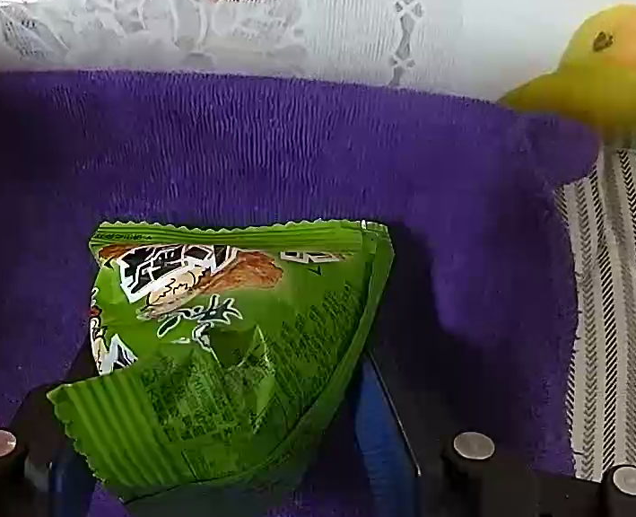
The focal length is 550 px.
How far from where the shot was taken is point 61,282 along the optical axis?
0.14 m

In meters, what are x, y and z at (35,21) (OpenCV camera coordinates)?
(-0.069, -0.059, 0.115)

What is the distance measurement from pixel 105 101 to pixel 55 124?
0.02 meters

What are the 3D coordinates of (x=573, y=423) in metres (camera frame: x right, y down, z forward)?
(0.074, 0.048, 0.143)

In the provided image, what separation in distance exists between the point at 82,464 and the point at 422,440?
5.5cm

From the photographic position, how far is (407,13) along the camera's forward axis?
116 millimetres

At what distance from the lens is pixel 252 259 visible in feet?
0.34

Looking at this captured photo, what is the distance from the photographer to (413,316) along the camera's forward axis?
0.443 feet

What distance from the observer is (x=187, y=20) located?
0.12 m

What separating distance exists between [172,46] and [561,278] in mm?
104

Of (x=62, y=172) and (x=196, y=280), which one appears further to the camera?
(x=62, y=172)

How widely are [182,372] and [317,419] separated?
0.03 metres

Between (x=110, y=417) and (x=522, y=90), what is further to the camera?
(x=522, y=90)

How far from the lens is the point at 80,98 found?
13.1 centimetres

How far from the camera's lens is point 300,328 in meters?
0.10

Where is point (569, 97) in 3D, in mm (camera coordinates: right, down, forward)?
(64, -38, 124)

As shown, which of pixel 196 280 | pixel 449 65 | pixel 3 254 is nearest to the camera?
pixel 196 280

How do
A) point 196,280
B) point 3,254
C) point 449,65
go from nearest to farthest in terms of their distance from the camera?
point 196,280 → point 449,65 → point 3,254

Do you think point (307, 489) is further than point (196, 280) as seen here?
Yes

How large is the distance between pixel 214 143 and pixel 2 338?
0.08 meters

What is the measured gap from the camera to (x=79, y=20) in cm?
11.6

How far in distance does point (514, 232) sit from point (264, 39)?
0.236 ft

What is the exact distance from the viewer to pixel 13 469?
0.07m
